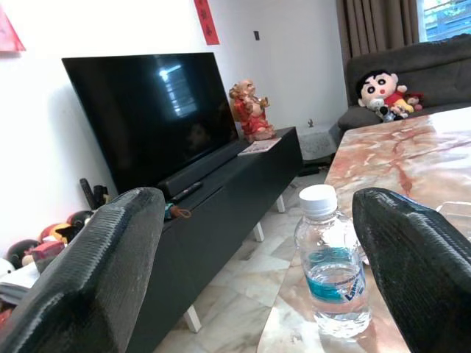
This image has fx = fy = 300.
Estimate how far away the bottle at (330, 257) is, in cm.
26.1
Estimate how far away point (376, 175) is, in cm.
56.4
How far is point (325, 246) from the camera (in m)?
0.243
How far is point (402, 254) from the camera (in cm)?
7.3
